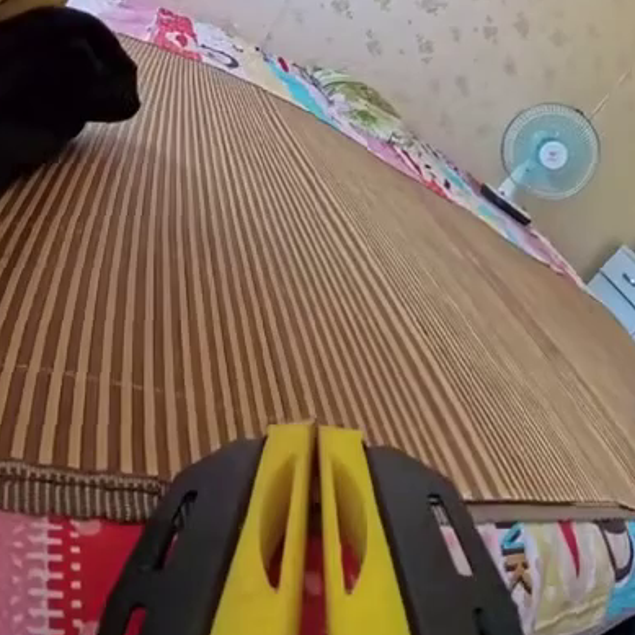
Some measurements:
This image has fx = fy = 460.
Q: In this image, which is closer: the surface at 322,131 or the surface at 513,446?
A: the surface at 513,446
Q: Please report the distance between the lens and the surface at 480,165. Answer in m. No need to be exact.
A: roughly 2.03 meters
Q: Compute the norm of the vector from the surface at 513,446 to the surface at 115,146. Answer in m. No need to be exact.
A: roughly 0.39 meters
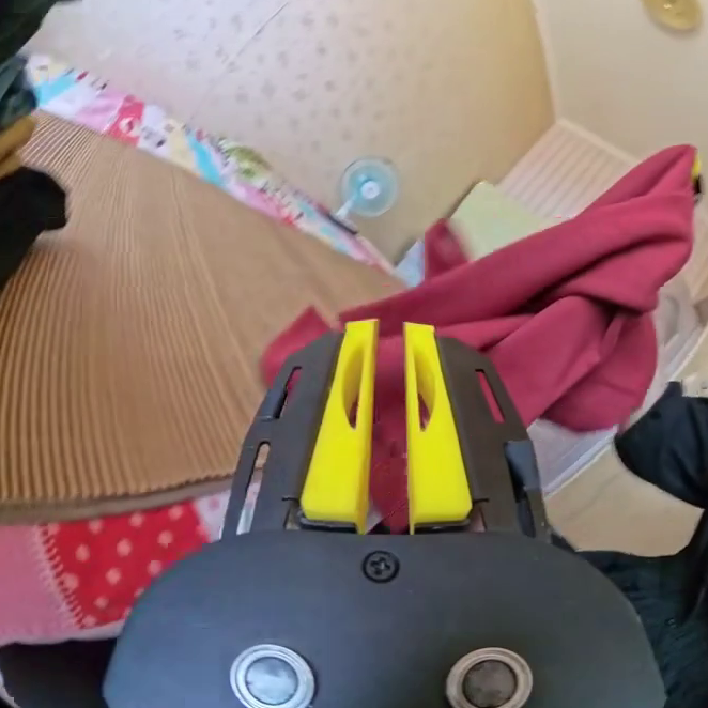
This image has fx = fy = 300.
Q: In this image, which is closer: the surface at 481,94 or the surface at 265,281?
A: the surface at 265,281
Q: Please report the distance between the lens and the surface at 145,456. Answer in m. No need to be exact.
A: roughly 0.20 meters
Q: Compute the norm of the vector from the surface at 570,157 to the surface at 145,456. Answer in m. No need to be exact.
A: roughly 3.91 meters
